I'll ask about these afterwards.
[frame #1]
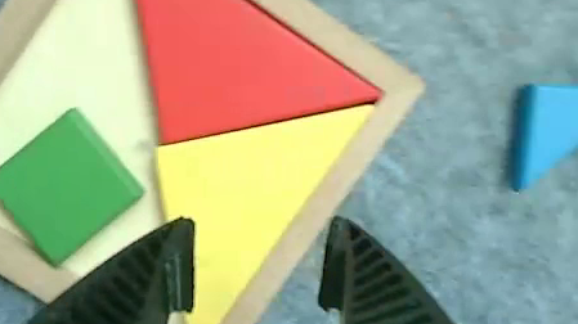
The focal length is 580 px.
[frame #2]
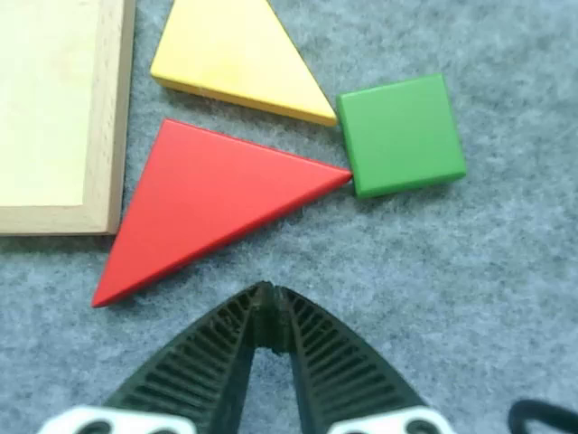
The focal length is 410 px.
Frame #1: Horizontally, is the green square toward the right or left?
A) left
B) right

A) left

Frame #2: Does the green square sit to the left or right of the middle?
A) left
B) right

B) right

